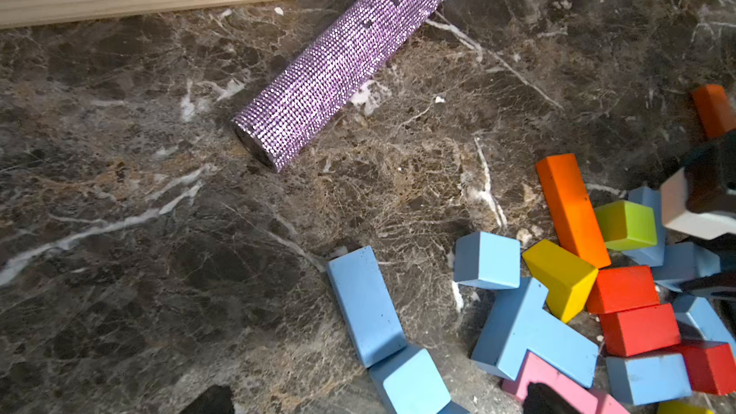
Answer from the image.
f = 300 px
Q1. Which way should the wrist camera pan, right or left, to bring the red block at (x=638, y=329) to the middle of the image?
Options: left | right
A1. right

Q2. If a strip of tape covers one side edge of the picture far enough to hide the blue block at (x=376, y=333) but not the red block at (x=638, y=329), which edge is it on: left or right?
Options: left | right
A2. left

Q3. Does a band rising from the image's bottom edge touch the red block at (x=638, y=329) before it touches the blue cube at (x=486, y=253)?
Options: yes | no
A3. yes

